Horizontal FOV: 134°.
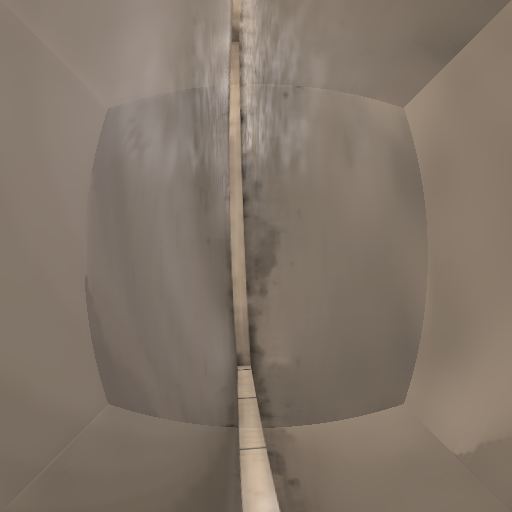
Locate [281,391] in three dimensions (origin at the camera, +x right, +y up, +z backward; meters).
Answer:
(0.030, -0.162, -0.226)

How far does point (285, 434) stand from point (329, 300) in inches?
8.38

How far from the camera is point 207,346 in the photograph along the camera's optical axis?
0.156m

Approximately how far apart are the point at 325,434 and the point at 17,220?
149mm

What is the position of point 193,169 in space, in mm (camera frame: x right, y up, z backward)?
(-40, 55, -129)

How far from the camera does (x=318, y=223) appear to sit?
113mm

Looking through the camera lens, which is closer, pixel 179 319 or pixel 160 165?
pixel 160 165

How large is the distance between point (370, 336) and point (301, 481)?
18.7 cm

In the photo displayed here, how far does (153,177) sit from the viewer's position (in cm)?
6.2

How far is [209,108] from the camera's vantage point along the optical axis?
195 millimetres

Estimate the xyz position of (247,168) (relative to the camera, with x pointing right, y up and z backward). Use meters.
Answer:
(-0.028, 0.284, -0.670)

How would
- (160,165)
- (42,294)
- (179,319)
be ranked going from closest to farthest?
(42,294)
(160,165)
(179,319)

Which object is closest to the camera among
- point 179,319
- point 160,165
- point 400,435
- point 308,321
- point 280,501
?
point 400,435

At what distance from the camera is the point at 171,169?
0.081m

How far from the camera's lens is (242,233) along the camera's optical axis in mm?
1149

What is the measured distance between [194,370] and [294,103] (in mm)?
185

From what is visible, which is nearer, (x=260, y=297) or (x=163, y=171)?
(x=163, y=171)

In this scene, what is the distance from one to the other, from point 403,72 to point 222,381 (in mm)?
298

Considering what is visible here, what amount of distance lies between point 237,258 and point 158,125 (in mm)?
1074

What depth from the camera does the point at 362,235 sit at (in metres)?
0.071

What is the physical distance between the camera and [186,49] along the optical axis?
0.076 m

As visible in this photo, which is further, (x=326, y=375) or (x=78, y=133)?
(x=326, y=375)

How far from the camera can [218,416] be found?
0.535 feet
